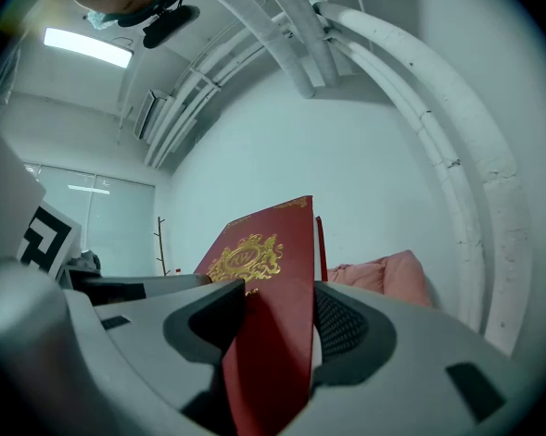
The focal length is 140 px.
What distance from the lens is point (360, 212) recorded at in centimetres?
61.3

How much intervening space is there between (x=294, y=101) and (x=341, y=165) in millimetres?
679

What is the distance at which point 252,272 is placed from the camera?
117mm

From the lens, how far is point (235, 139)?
3.979 ft

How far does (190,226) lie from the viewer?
157.0cm

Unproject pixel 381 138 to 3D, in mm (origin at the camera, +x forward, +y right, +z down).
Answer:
(551, 567, -417)

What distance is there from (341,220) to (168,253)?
2.534 meters

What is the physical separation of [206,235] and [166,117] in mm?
1629

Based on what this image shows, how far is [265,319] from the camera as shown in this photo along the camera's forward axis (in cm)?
8.5

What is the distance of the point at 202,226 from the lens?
1.396 m

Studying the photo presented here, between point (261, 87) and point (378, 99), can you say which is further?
point (261, 87)

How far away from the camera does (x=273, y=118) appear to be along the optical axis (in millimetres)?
973

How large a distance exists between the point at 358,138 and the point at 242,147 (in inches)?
36.23

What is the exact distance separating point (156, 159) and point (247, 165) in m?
2.112

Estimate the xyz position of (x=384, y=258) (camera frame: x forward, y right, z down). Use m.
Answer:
(0.472, 0.459, 0.174)

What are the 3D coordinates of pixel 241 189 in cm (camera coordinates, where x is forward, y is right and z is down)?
(109.1, -25.3, -22.9)

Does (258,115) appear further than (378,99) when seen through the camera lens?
Yes

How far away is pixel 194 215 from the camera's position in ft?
5.033

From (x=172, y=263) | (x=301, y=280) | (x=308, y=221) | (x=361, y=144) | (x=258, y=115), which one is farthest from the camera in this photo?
(x=172, y=263)

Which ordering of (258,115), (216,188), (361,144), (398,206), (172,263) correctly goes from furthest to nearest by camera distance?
(172,263), (216,188), (258,115), (361,144), (398,206)

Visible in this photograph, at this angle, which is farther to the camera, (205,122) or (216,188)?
(205,122)

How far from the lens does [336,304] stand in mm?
65

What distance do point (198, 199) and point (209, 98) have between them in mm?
1203
